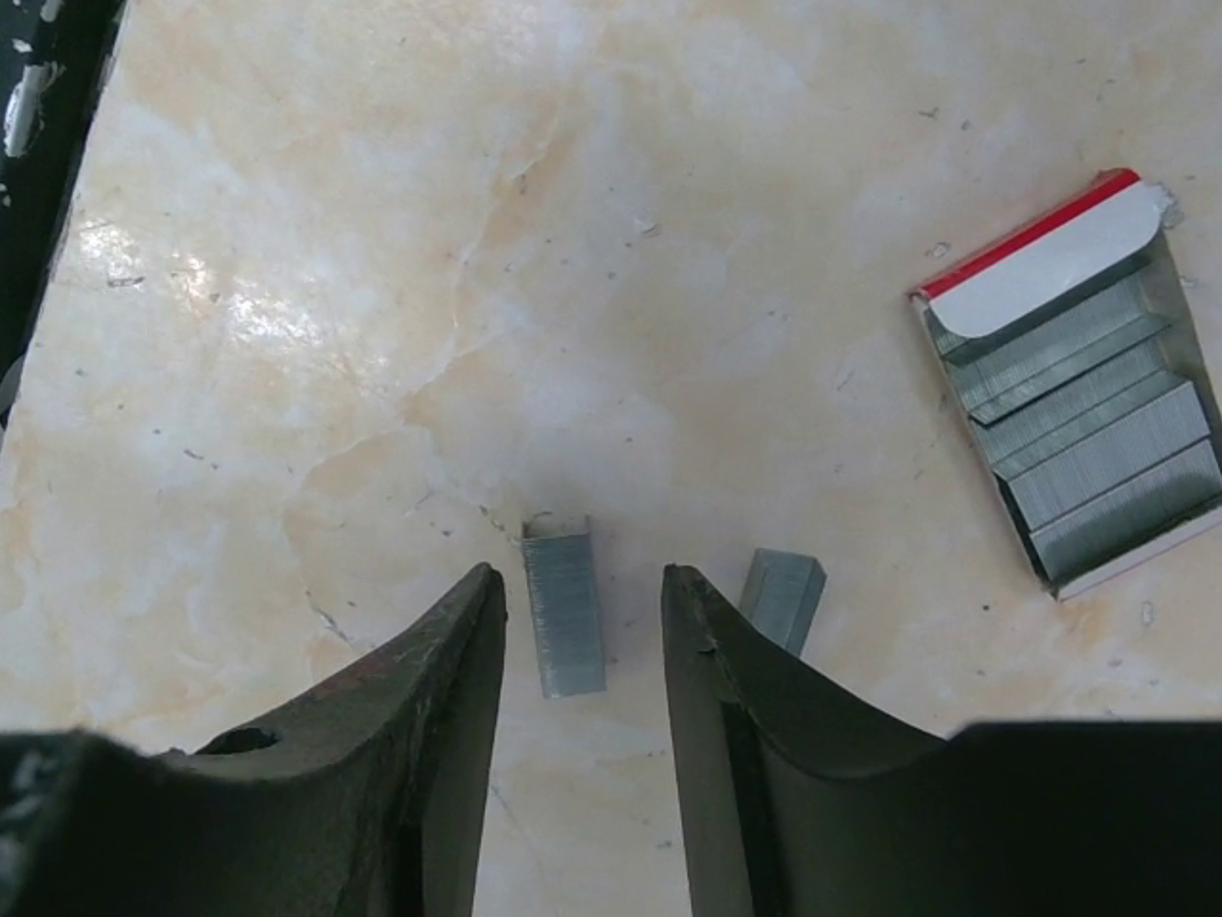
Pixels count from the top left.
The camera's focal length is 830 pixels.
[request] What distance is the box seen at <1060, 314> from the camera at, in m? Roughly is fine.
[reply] 0.14 m
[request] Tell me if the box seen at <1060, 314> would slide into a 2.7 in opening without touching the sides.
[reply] yes
